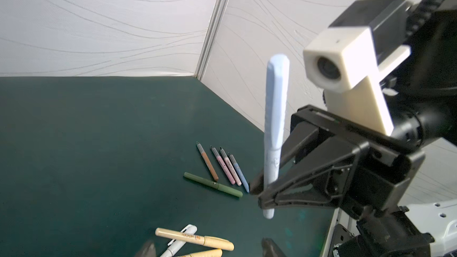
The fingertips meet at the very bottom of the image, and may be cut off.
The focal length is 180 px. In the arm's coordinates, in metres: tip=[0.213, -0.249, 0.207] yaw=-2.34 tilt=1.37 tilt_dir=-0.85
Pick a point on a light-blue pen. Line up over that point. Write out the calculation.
Light-blue pen: at (276, 118)
Spot straight below the gripper: below the image
Offset right in the image ≈ 0.026 m
Offset up in the image ≈ 0.058 m
Image right, in the arm's axes = (cos(yaw), sin(yaw)) = (cos(-2.34), sin(-2.34)) = (-0.696, -0.718)
Image up, in the arm's axes = (-sin(yaw), cos(yaw)) = (0.718, -0.696)
Move = offset right × image right + offset up × image up = 0.026 × (-0.696, -0.718) + 0.058 × (0.718, -0.696) = (0.024, -0.059) m
Target = tip + move = (0.213, -0.249) + (0.024, -0.059) = (0.237, -0.308) m
Length of the move = √(0.024² + (-0.059)²) = 0.064 m
Lined up before the move (within 0.02 m)? 0.064 ≥ 0.02, so no
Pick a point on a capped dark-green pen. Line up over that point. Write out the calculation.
Capped dark-green pen: at (212, 185)
Spot straight below the gripper: below the image
Offset right in the image ≈ 0.088 m
Offset up in the image ≈ 0.220 m
Image right, in the arm's axes = (cos(yaw), sin(yaw)) = (cos(-2.34), sin(-2.34)) = (-0.696, -0.718)
Image up, in the arm's axes = (-sin(yaw), cos(yaw)) = (0.718, -0.696)
Move = offset right × image right + offset up × image up = 0.088 × (-0.696, -0.718) + 0.220 × (0.718, -0.696) = (0.097, -0.216) m
Target = tip + move = (0.213, -0.249) + (0.097, -0.216) = (0.310, -0.465) m
Length of the move = √(0.097² + (-0.216)²) = 0.237 m
Lined up before the move (within 0.02 m)? 0.237 ≥ 0.02, so no
